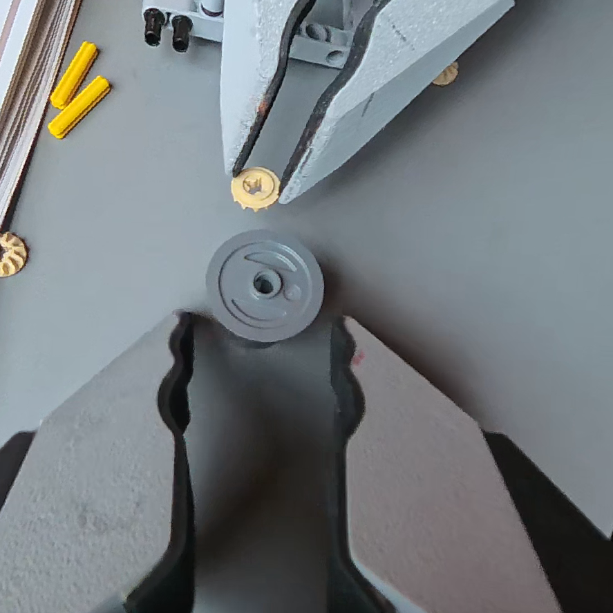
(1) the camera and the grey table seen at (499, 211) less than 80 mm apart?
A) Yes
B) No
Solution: B)
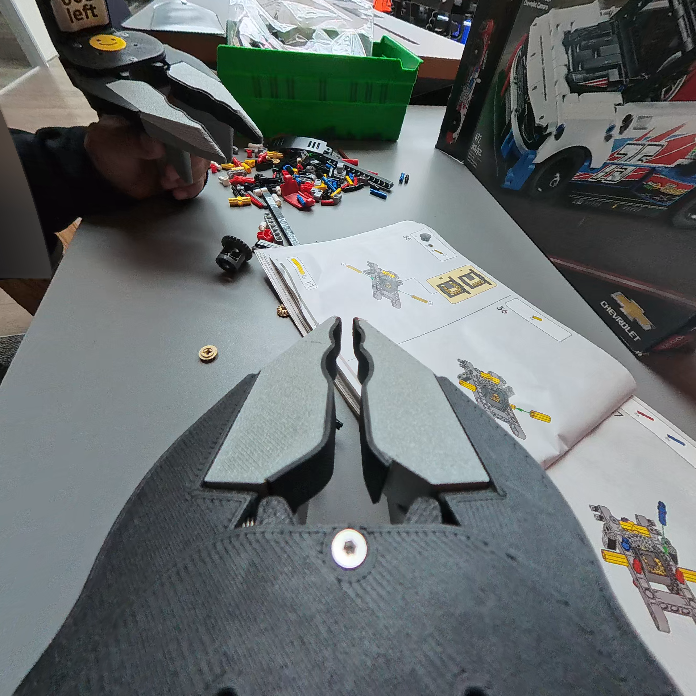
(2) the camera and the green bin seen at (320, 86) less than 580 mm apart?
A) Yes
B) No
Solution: A)
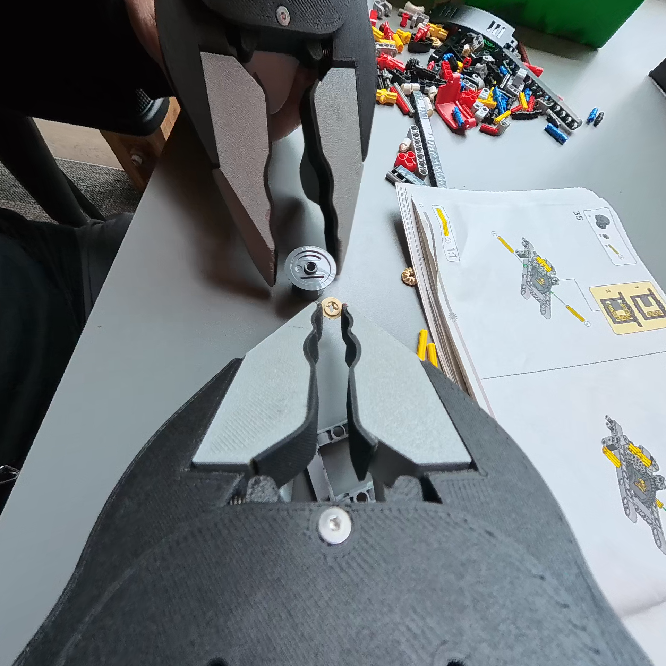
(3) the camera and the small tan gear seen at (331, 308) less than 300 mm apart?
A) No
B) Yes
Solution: B)
